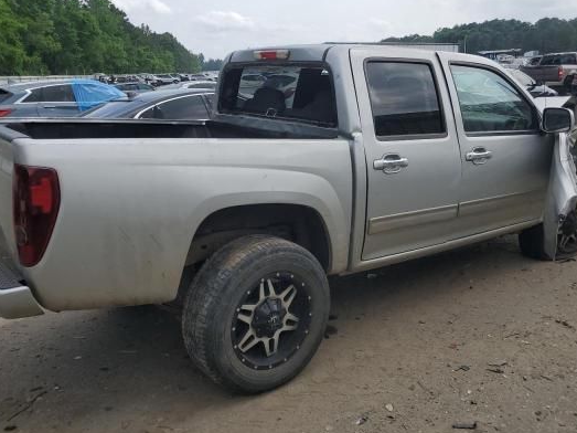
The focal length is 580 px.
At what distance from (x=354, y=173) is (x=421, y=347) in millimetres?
1201

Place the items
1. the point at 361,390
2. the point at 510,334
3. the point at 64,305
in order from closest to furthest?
the point at 64,305 → the point at 361,390 → the point at 510,334

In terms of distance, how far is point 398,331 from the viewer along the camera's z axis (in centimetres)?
393

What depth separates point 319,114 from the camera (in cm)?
378

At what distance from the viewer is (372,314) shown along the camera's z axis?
4225 mm

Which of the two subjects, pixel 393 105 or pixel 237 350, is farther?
pixel 393 105

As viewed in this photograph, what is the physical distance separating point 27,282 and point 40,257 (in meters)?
0.17

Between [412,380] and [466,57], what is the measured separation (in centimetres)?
235

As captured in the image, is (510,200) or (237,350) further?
(510,200)

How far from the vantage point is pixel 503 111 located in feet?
14.7

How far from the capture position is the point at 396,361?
11.5ft

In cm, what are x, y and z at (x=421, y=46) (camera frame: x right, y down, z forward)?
(99, -125, 433)

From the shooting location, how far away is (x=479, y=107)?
429cm

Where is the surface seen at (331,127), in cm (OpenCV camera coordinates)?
(27, -56, 365)

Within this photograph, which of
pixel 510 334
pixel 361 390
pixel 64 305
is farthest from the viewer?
pixel 510 334

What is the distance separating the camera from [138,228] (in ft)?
8.68

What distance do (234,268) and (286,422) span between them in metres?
0.82

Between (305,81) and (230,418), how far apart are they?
7.13 feet

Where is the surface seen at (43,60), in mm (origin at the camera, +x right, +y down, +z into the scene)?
(-31498, -20078, 74202)

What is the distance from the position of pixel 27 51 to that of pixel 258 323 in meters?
73.7

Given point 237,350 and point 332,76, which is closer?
point 237,350

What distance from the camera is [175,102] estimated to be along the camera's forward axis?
8.50m

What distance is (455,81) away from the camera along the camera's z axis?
4101 mm
